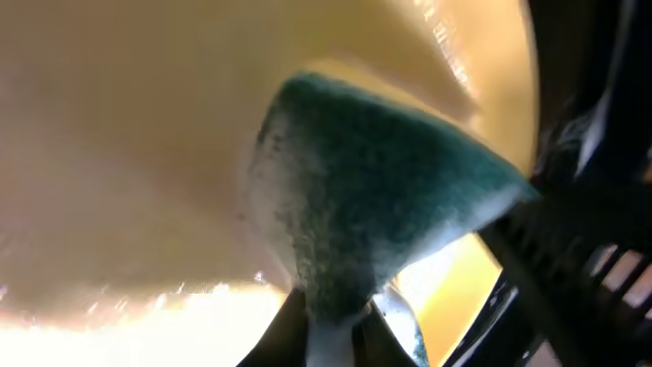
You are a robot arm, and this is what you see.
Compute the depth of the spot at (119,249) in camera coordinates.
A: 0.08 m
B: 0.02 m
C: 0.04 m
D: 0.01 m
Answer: A
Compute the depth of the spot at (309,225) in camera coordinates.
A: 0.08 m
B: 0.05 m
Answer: A
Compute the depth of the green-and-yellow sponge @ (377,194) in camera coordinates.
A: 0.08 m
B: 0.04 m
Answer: A
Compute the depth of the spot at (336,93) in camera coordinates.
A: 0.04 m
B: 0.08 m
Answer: B
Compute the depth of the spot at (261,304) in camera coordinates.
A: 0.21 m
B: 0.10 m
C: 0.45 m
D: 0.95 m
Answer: B
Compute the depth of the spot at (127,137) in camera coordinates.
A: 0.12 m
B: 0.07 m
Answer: B
